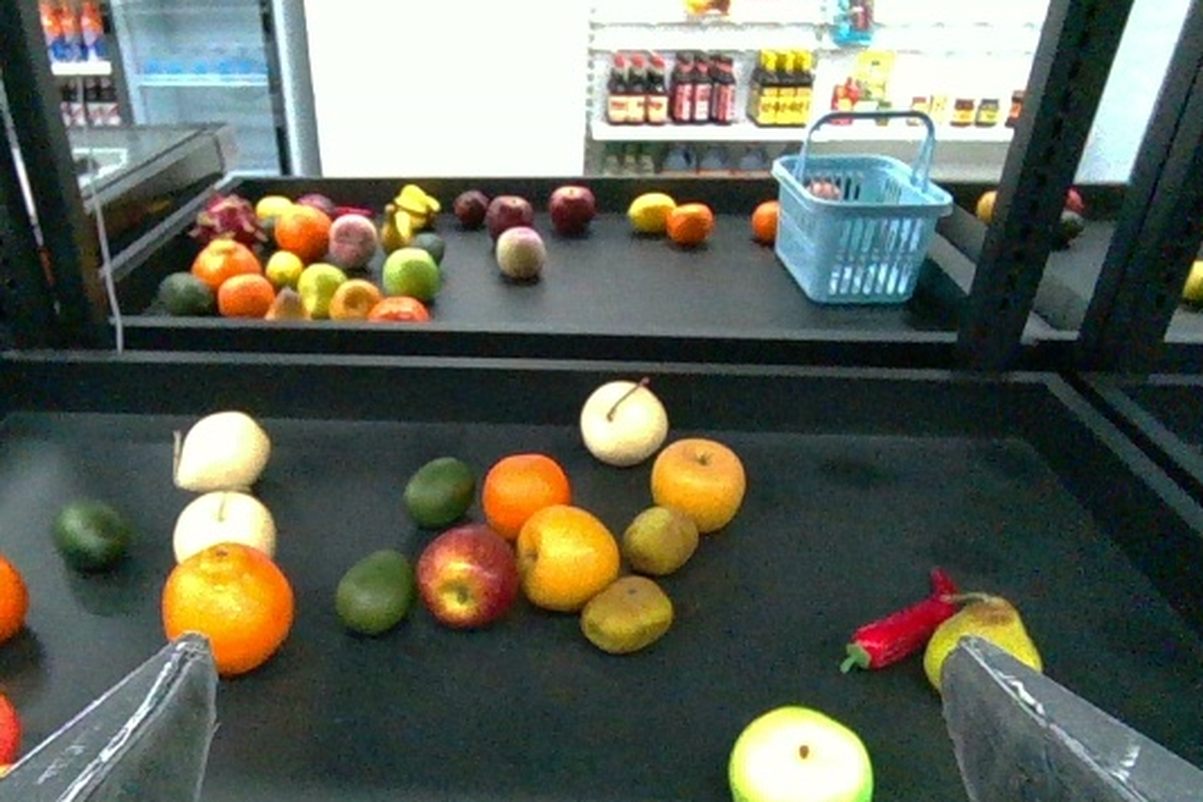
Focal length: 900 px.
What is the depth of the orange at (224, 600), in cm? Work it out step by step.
True size ≈ 9.4 cm
Opposite edges: (176, 567), (282, 641)
Size in pixels = √((282 − 176)² + (641 − 567)²) = 129 px
Distance from the camera = focal length × true size ÷ size in pixels = 900 × 9.4 ÷ 129 = 65.6 cm
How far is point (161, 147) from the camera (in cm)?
171.2
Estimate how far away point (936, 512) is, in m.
0.869
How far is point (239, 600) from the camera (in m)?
0.647
